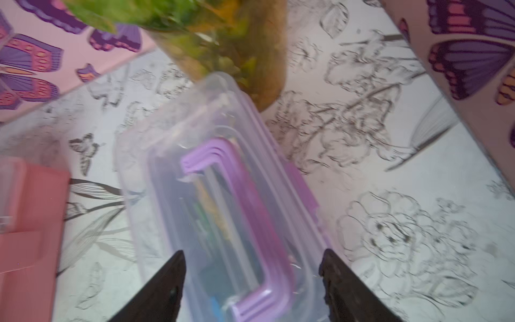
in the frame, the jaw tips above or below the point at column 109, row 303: Above.
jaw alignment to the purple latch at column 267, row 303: 1 cm to the right, 4 cm down.
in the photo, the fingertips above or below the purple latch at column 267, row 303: Above.
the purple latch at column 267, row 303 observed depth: 11 cm.
